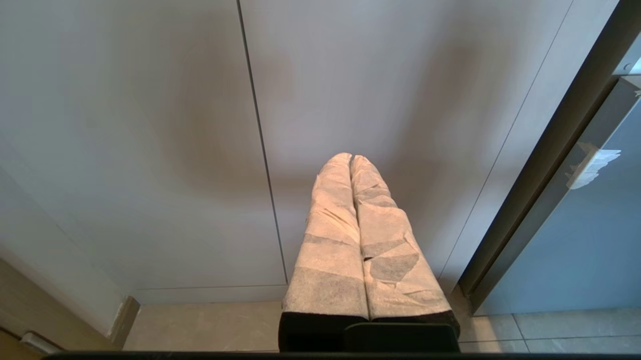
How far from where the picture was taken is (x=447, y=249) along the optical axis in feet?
2.854

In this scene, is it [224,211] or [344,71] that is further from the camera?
[224,211]

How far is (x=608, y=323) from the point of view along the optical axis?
0.990 m

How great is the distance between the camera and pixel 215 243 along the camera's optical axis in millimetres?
768

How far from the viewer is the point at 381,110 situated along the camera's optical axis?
53.8 cm

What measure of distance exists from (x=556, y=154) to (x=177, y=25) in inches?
26.89

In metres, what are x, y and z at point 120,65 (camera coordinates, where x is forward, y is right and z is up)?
(0.449, -0.280, 0.167)

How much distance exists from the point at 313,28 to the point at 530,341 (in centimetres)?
106.6

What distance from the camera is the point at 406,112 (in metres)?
0.545

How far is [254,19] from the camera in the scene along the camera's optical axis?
1.382 feet

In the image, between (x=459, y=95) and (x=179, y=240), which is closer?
(x=459, y=95)

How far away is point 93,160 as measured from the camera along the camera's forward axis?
0.559 metres

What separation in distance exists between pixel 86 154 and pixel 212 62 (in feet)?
0.951

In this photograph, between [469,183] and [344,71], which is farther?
[469,183]

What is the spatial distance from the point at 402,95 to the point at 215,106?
11.69 inches

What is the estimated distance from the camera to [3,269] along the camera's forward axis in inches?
20.83

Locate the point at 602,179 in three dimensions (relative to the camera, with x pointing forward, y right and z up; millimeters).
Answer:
(573, 501, 9)

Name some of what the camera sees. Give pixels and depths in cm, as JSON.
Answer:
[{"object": "pale cabinet doors", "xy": [150, 149], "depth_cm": 55.4}]
